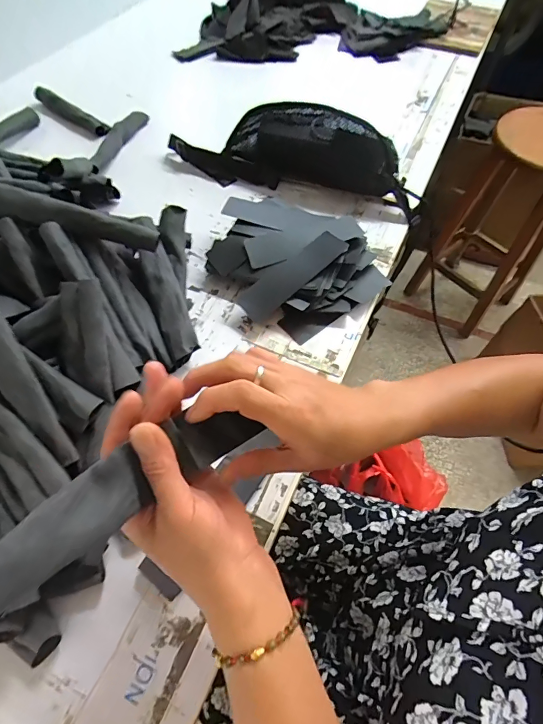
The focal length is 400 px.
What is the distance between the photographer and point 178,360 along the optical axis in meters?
0.434

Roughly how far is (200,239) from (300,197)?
187 millimetres

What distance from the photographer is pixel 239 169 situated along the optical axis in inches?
25.61

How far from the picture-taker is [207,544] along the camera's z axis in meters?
0.248

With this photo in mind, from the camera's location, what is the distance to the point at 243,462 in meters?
0.287

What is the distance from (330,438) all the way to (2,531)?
27.5 centimetres

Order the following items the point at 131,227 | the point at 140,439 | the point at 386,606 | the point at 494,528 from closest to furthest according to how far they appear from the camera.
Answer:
the point at 140,439, the point at 494,528, the point at 386,606, the point at 131,227

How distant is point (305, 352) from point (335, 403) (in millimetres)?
193

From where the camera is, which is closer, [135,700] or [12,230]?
[135,700]

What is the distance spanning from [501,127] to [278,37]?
23.28 inches

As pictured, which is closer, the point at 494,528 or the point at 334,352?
the point at 494,528

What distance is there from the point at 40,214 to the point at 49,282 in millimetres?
69

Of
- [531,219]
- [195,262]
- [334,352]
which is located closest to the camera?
[334,352]

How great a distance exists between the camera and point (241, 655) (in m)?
0.248

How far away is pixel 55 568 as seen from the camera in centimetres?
21.4

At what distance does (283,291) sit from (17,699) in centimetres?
45.1

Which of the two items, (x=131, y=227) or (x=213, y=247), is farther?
(x=213, y=247)

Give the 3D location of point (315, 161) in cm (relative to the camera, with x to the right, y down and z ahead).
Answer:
(6.9, -31.2, 62.6)

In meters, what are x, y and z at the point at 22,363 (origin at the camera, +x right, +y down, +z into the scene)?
(-0.215, 0.001, 0.346)

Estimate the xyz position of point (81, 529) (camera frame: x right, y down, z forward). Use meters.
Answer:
(-0.108, 0.095, 0.227)

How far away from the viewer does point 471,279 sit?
1639 mm

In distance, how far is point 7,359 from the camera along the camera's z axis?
343mm

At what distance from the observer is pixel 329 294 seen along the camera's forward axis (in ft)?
1.627
